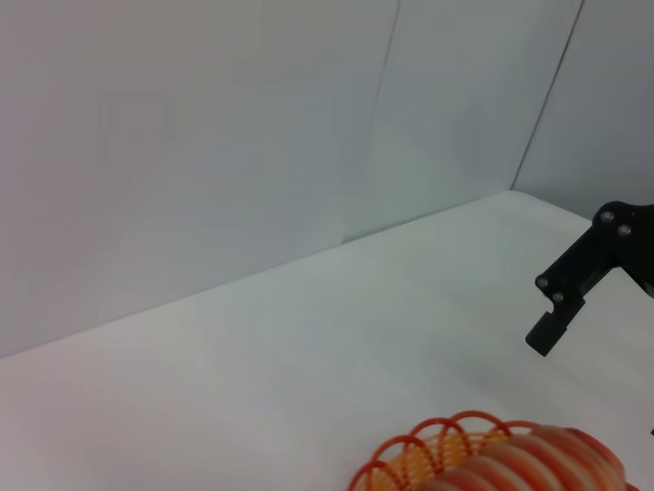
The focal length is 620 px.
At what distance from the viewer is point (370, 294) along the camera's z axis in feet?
1.804

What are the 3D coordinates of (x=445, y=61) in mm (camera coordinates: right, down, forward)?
(122, -182, 610)

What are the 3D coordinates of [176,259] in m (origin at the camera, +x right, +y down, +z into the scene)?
(-0.107, 0.008, 0.464)

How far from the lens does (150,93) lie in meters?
0.383

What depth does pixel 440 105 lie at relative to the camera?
25.27 inches

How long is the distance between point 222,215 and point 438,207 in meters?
0.347

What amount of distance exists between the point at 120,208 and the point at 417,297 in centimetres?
27.6

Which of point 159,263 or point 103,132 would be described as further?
point 159,263

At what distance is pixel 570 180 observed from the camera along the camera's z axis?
2.796 feet

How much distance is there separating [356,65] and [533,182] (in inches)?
18.10

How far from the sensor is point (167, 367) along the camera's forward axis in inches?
16.26

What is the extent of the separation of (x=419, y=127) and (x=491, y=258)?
160mm

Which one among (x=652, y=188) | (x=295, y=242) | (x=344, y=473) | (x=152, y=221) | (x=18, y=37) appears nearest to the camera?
(x=18, y=37)

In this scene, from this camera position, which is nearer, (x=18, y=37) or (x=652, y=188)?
(x=18, y=37)

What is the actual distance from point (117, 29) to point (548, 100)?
646mm

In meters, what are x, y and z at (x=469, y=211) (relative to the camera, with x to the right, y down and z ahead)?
(0.187, -0.047, 0.781)

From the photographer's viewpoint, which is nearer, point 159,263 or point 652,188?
point 159,263

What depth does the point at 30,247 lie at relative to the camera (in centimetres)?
37.3

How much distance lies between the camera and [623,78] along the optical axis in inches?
30.81

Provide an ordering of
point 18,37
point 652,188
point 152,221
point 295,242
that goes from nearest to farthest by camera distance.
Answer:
1. point 18,37
2. point 152,221
3. point 295,242
4. point 652,188

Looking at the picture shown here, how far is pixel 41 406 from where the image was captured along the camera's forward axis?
362 mm

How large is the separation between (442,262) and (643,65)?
38.2 cm

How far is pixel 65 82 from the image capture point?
0.341 m
